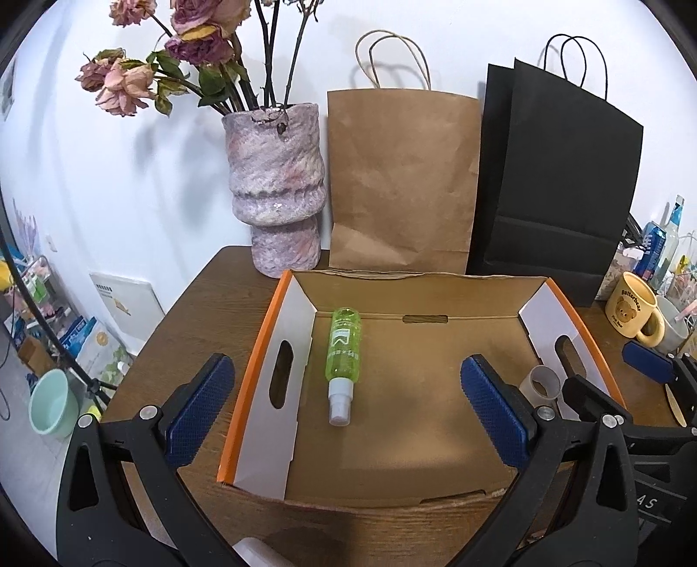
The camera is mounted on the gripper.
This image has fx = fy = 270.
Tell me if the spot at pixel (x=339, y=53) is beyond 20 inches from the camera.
No
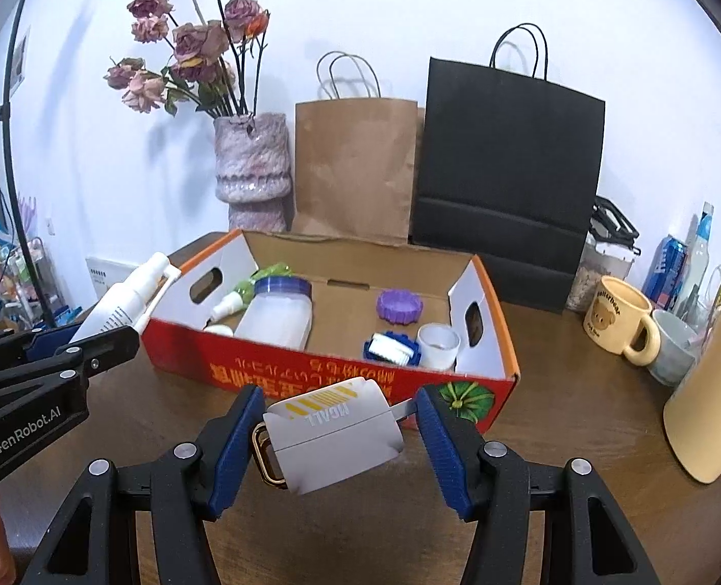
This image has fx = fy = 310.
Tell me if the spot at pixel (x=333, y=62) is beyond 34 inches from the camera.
No
